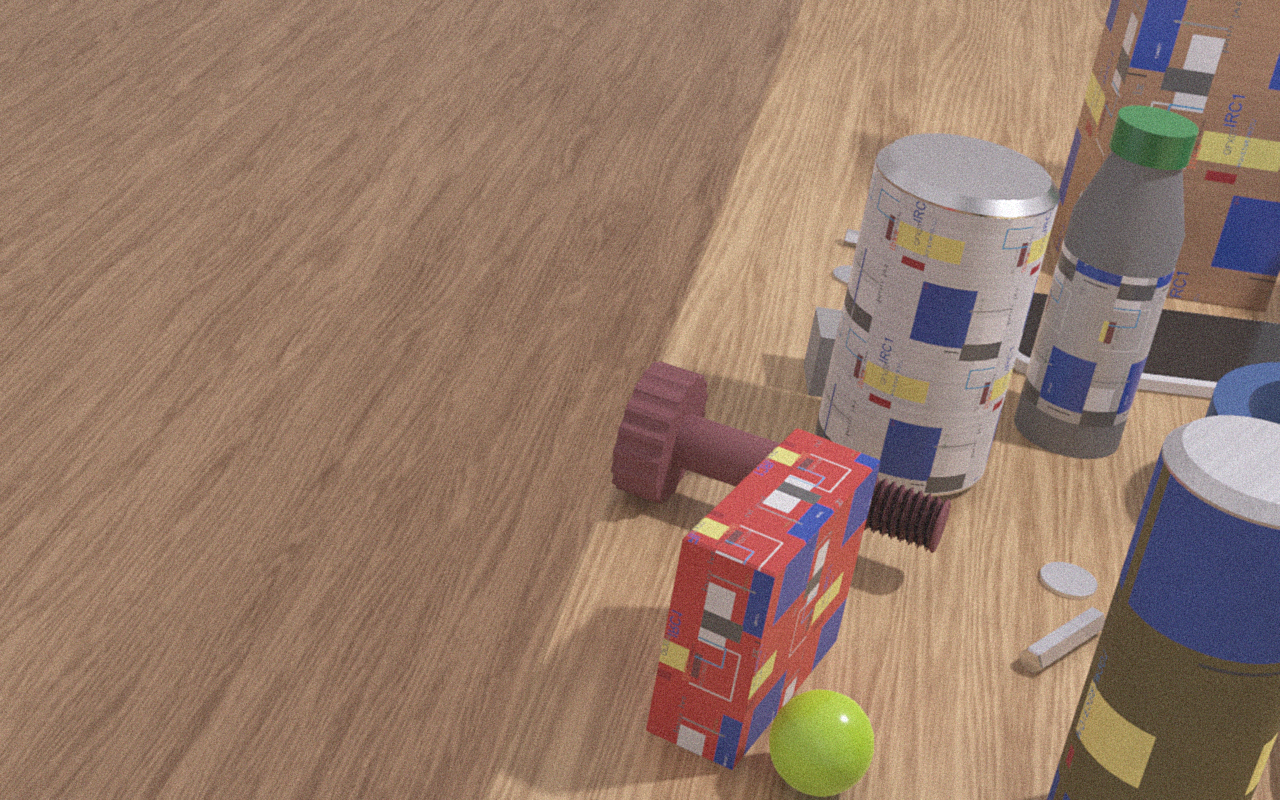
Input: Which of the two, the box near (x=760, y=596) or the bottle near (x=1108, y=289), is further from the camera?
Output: The bottle, I'd say.
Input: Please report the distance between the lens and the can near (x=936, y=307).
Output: 689 mm, roughly.
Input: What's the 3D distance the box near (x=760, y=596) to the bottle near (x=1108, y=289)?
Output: About 257 mm apart.
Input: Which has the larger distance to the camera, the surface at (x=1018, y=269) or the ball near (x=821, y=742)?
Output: The surface at (x=1018, y=269), it's more distant.
